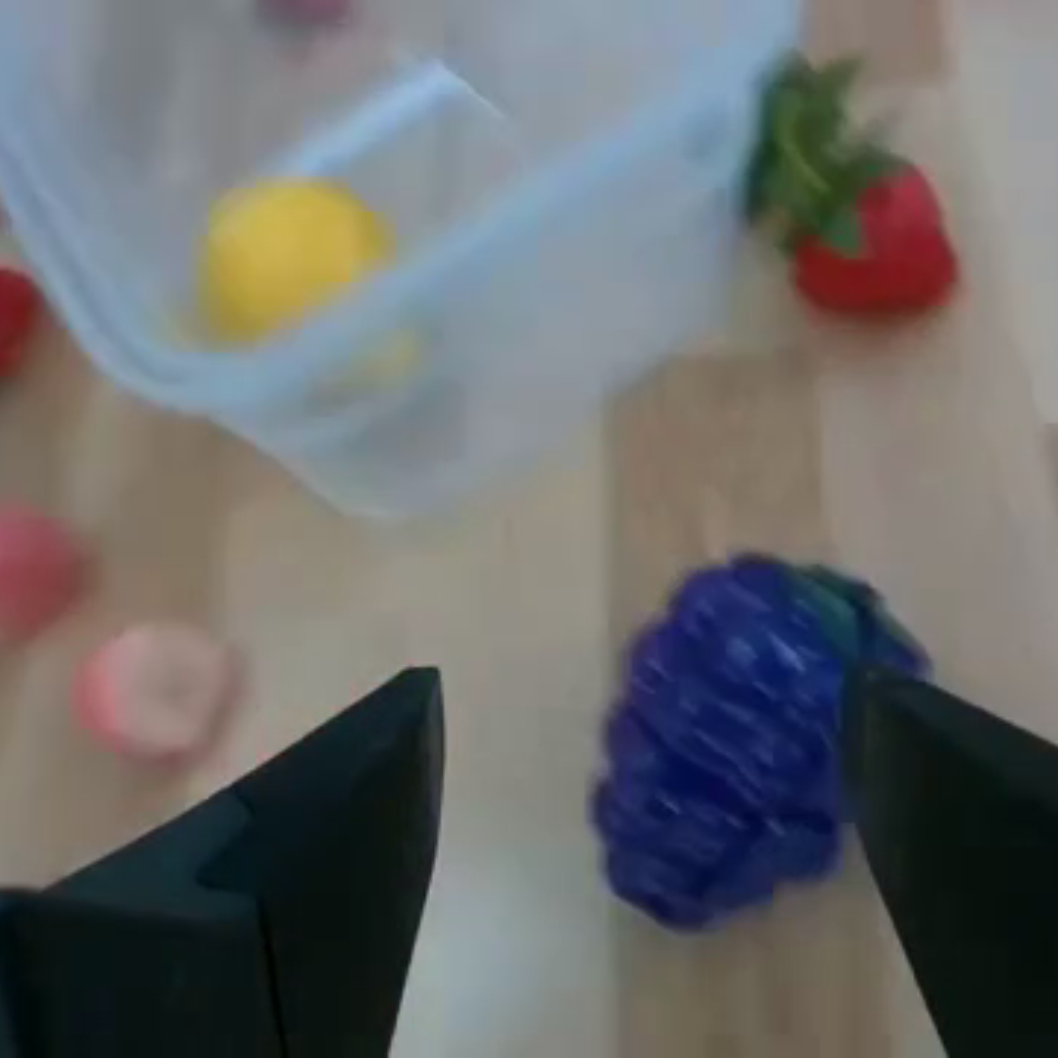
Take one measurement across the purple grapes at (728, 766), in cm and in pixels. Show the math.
True size ≈ 6.2 cm
Edge pixels: (655, 917), (824, 568)
Apparent size = √((824 − 655)² + (917 − 568)²) = 388 px
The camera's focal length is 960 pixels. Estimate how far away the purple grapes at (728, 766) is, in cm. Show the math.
Distance from the camera = focal length × true size ÷ apparent size = 960 × 6.2 ÷ 388 = 15.3 cm
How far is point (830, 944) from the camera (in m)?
0.164
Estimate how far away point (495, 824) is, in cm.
18.3
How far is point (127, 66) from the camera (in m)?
0.300
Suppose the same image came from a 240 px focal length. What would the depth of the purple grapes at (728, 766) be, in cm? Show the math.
Distance from the camera = focal length × true size ÷ apparent size = 240 × 6.2 ÷ 388 = 3.8 cm
